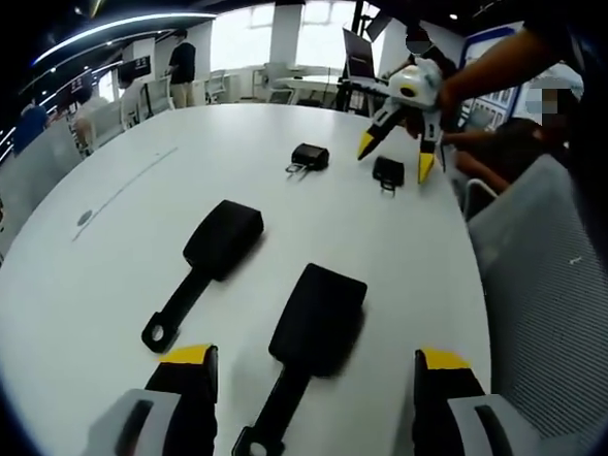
Q1. Is pixel (184, 129) at less than 40 inches from the camera?
A1. Yes.

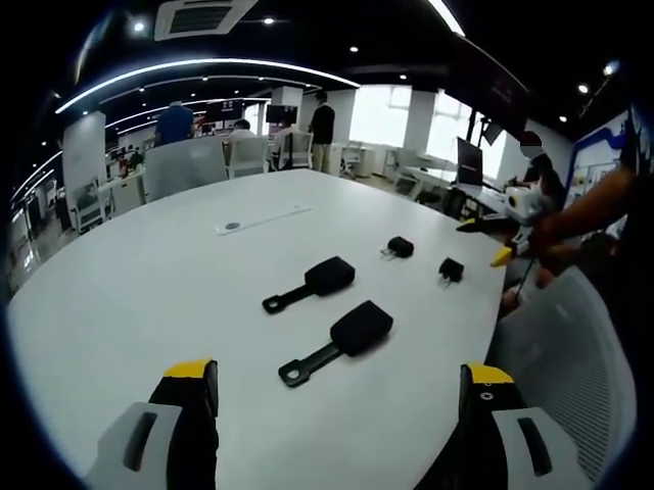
Q2. Is pixel (368, 408) at less than 4.7 inches from the camera?
A2. No.

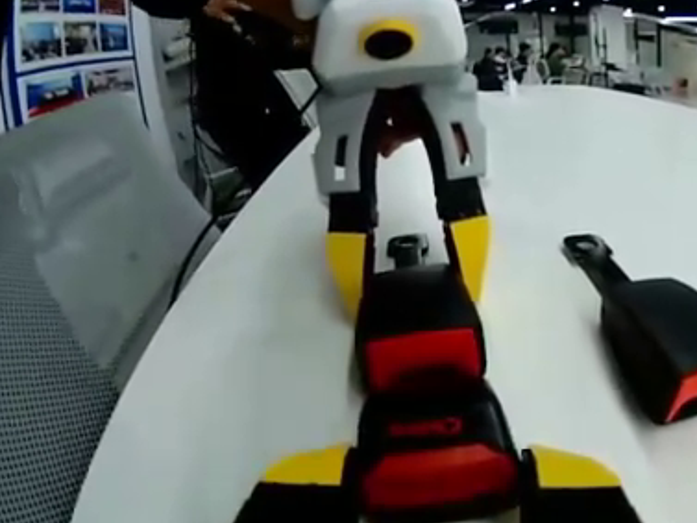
Q3. Is pixel (171, 322) at less than 4 inches from the camera?
A3. No.

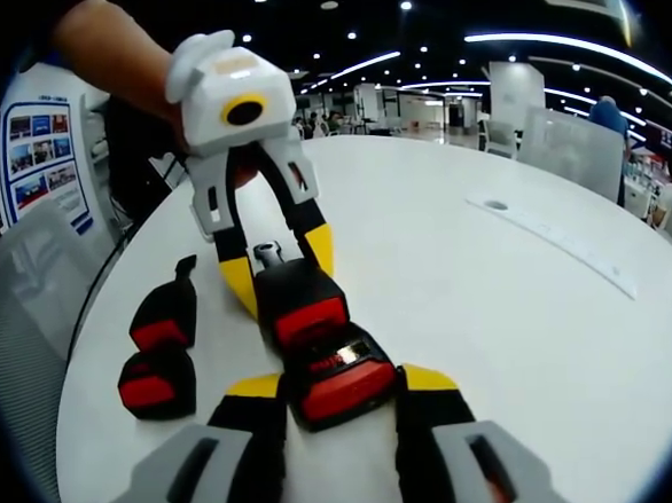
Q4. Is pixel (467, 442) at less than 4 inches from the camera?
A4. Yes.

